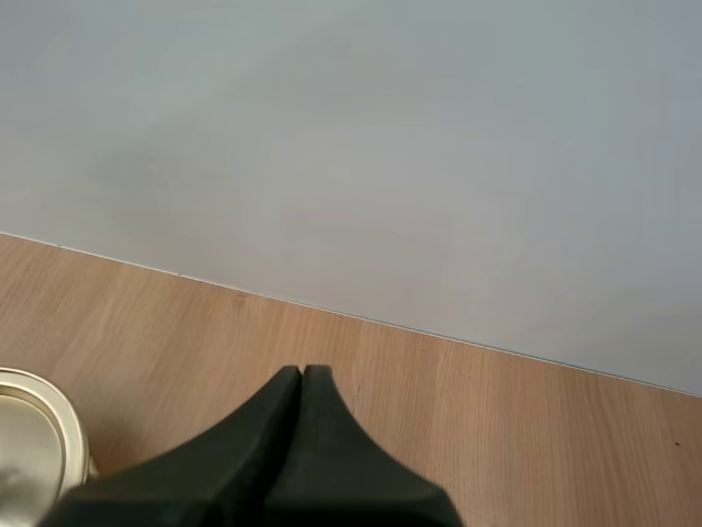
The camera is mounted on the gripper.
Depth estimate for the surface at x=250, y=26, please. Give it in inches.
Approx. 8.6 inches

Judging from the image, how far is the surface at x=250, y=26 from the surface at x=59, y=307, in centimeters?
Approx. 35.6 centimeters

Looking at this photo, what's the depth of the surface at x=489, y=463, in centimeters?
Approx. 37.6 centimeters

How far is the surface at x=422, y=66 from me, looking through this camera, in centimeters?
Approx. 21.9 centimeters

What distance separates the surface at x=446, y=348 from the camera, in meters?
Approx. 0.436 meters

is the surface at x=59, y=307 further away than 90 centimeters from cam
No

